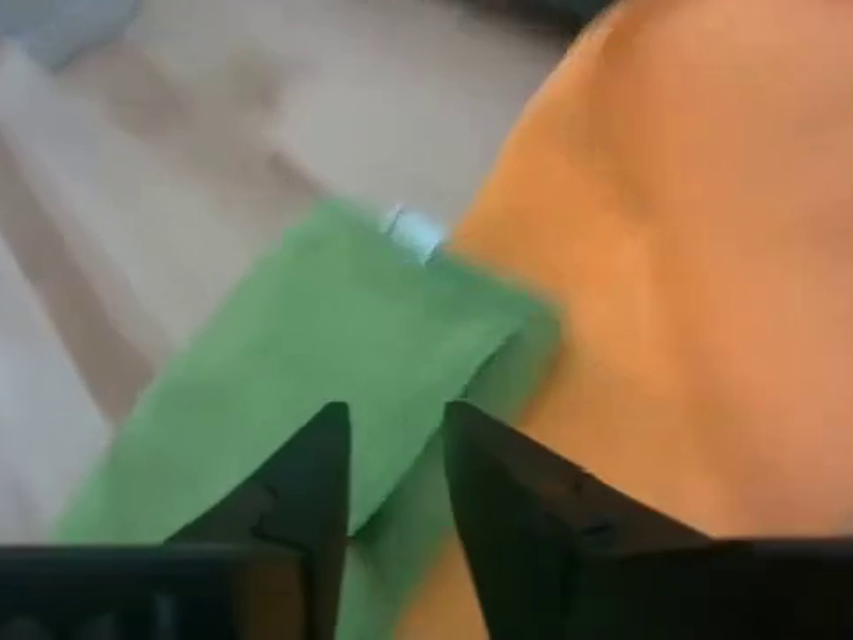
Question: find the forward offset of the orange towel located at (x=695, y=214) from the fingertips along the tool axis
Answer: In the gripper's forward direction, the gap from the tips to the orange towel located at (x=695, y=214) measures 5.0 centimetres.

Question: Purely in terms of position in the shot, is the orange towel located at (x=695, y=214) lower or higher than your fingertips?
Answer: The orange towel located at (x=695, y=214) is higher in the shot.

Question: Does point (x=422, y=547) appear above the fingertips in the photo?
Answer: No.

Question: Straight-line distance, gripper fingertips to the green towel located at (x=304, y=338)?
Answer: Distance from the claw tips to the green towel located at (x=304, y=338) is estimated at 6.8 centimetres.

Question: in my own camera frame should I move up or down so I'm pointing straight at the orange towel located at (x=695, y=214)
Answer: In the camera picture, the jaws need to travel toward the orange towel located at (x=695, y=214) by going up.

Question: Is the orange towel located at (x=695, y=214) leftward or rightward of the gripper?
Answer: Aligning the TCP with the orange towel located at (x=695, y=214) requires a shift to the right.

